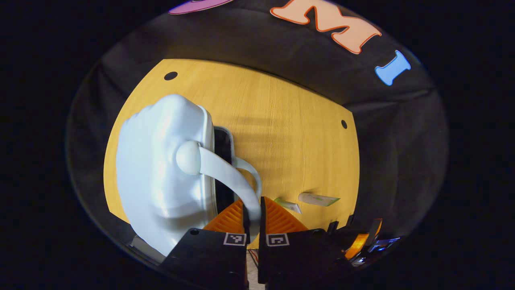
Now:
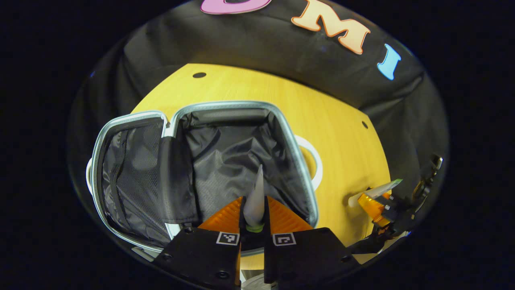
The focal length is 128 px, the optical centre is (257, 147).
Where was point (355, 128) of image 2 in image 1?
[330, 126]
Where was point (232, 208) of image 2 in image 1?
on the gripper
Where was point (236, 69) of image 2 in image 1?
[211, 62]
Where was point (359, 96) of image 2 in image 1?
[346, 93]
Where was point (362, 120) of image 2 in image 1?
[342, 119]
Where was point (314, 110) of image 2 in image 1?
[285, 109]
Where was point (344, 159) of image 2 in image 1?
[305, 161]
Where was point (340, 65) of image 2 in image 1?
[326, 61]
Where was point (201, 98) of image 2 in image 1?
hidden
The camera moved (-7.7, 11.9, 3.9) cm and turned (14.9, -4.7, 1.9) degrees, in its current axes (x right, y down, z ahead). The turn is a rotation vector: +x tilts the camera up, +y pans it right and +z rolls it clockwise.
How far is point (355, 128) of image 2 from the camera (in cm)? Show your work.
Match in image 1: (330, 126)
Lens distortion: too large to triangulate
Estimated depth ≈ 48.8 cm
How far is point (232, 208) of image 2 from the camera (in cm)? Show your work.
Match in image 1: it moves with the camera, so can't triangulate
Estimated depth ≈ 10.4 cm
